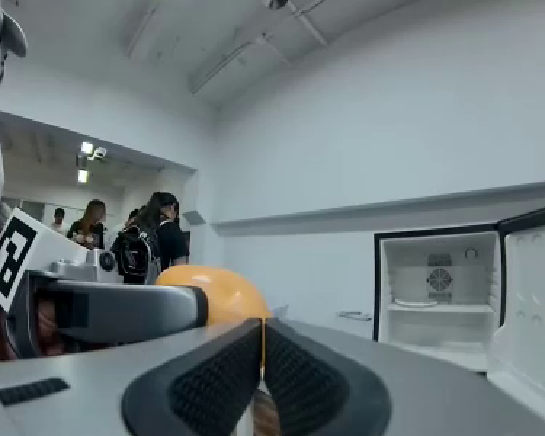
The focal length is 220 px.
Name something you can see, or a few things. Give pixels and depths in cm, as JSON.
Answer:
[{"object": "orange", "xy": [214, 291], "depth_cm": 11.2}]

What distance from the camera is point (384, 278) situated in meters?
0.724

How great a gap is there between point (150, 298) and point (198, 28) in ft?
9.530

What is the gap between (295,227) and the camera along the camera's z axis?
6.285ft

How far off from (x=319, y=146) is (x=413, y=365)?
183.0 cm

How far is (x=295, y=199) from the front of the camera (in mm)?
1839

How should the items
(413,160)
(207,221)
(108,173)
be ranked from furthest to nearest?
1. (108,173)
2. (207,221)
3. (413,160)

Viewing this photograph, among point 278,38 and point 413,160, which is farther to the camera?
point 278,38

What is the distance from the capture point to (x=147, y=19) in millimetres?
1598

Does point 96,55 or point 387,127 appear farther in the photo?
point 96,55

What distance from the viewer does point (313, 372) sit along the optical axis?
0.071 metres

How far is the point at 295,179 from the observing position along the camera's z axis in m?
1.860

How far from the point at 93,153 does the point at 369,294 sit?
5851 millimetres

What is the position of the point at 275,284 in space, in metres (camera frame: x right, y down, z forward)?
(0.030, 0.605, 1.968)

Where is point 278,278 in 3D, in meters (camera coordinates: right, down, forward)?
(0.055, 0.547, 1.958)

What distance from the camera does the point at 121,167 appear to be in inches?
175.85

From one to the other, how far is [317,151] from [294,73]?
3.348 feet

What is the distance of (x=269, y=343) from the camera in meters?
0.101
